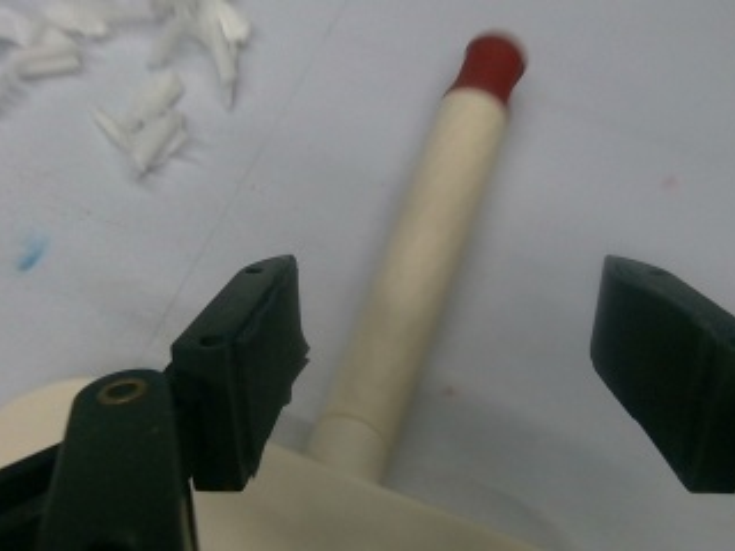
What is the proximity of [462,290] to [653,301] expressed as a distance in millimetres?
79

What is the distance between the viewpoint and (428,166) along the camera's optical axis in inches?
6.28

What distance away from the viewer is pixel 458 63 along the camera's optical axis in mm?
188

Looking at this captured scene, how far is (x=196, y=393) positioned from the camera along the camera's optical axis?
0.232 ft

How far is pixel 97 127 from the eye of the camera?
0.574 feet

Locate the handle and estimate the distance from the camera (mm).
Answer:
(428, 251), 149 mm

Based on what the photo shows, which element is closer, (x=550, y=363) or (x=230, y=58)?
(x=550, y=363)

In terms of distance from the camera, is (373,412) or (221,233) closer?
(373,412)

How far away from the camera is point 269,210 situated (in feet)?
0.54

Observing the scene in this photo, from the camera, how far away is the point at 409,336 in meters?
0.14

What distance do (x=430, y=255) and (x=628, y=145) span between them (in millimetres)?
91

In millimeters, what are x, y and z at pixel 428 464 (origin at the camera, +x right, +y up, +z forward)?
(17, -52, 136)

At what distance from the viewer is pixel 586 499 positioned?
0.13 meters

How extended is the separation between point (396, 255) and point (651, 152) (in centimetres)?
10.6

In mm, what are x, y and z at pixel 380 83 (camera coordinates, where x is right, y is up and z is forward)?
(5, 71, 183)

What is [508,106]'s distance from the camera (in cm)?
18.1

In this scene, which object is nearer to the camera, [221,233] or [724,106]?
[221,233]

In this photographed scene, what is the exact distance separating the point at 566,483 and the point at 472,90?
0.405 ft
